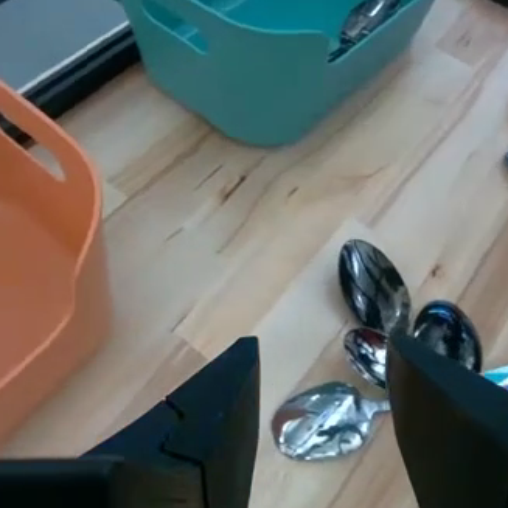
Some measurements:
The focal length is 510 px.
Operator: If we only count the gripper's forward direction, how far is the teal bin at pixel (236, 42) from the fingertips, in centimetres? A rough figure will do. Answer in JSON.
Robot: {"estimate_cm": 23}
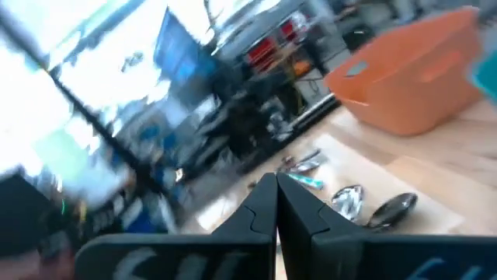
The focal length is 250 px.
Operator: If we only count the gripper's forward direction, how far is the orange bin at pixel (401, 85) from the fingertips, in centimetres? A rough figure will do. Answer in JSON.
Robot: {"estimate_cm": 27}
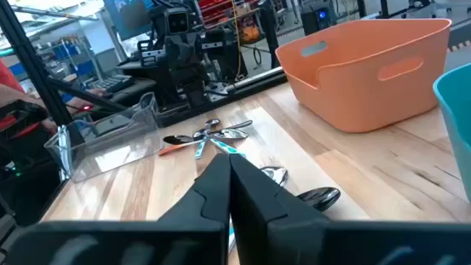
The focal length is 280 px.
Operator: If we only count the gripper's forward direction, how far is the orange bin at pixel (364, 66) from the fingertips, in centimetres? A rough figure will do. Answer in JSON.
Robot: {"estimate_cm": 27}
